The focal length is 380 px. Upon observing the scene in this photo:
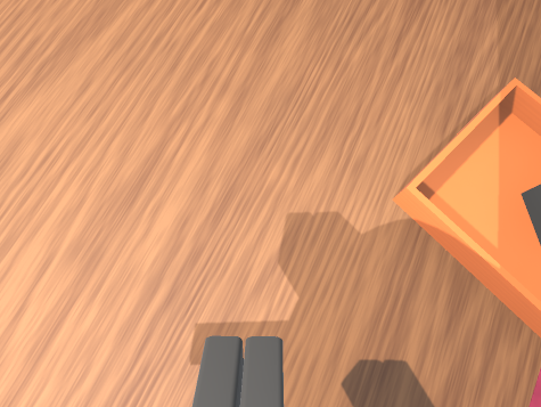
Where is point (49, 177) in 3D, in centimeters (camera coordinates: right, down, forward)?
(-14.0, -1.6, 23.9)

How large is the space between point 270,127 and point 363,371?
0.534 feet

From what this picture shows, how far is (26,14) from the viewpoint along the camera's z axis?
27.5 cm

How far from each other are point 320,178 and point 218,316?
108 millimetres

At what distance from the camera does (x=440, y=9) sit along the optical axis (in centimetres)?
30.1

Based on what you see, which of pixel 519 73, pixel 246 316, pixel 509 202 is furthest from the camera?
pixel 519 73

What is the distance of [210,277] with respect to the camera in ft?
0.74

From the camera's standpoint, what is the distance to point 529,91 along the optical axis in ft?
0.83

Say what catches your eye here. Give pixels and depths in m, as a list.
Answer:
- tray [497, 203]: 0.248 m

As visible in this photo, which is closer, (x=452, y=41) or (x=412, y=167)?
(x=412, y=167)

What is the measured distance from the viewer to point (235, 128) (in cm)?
25.8

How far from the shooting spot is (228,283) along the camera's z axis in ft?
0.74

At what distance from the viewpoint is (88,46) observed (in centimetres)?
27.0

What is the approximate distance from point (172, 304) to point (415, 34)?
26.2 cm

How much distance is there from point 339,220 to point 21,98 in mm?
227

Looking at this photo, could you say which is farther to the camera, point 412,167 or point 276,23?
point 276,23

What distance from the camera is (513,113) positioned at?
27.0 cm

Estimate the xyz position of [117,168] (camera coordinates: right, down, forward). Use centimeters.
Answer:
(-9.8, -2.3, 24.4)
